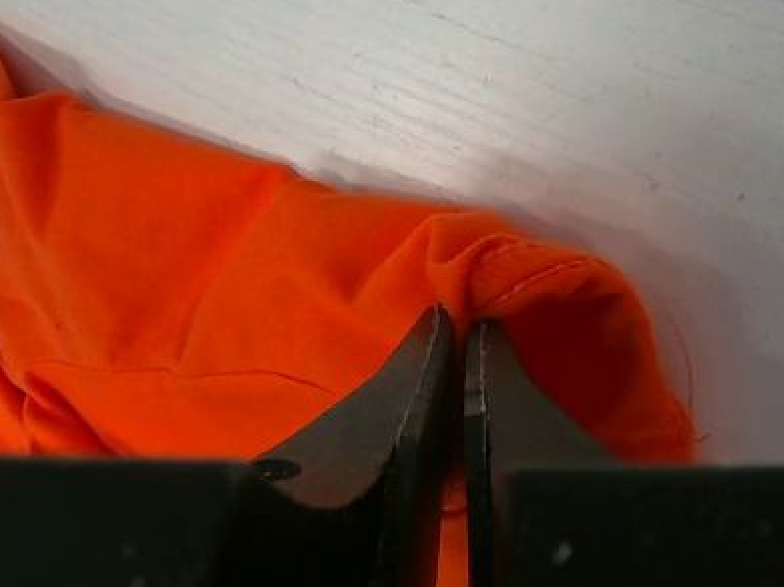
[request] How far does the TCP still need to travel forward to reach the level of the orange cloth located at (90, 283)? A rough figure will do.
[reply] 46 mm
